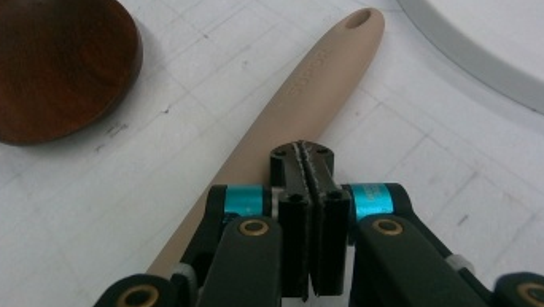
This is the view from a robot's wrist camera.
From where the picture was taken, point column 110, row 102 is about 12.4 centimeters away.
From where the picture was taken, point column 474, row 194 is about 11.1 centimeters away.
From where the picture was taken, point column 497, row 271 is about 10.1 centimeters away.
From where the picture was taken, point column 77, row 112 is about 12.8 centimeters away.
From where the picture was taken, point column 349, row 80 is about 11.4 centimeters away.
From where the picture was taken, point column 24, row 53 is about 14.8 centimeters away.
